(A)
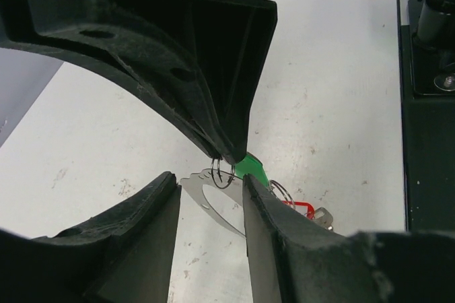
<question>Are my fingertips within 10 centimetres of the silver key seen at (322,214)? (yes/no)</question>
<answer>no</answer>
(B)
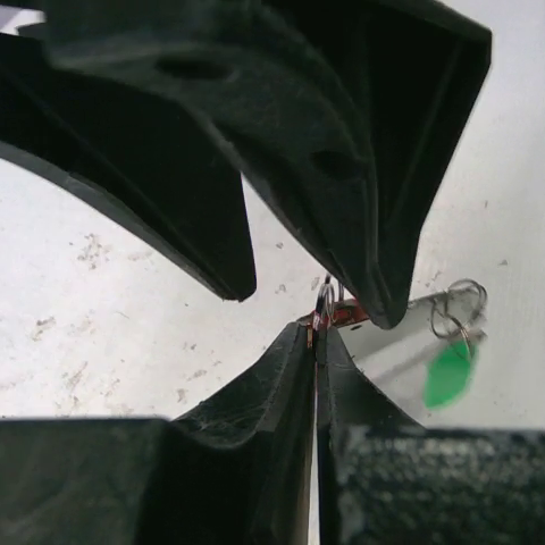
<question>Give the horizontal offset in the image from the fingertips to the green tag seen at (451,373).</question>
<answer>I'd say 7.5 centimetres right.</answer>
